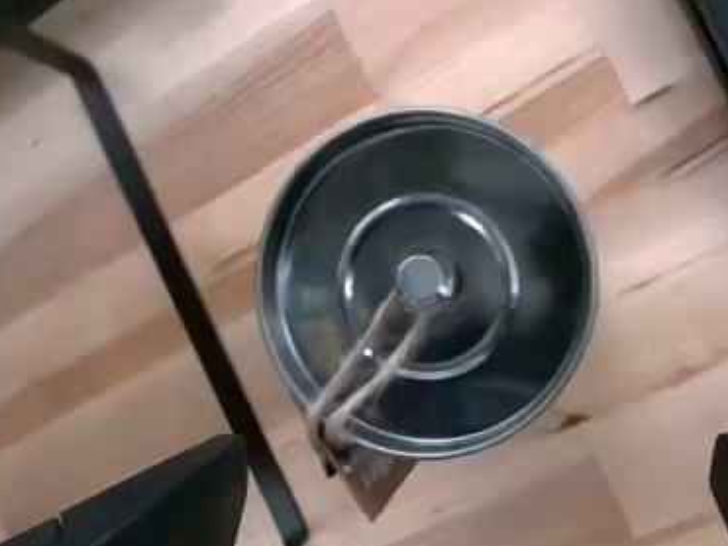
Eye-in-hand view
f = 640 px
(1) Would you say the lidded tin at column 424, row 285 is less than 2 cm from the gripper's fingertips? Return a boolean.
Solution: false
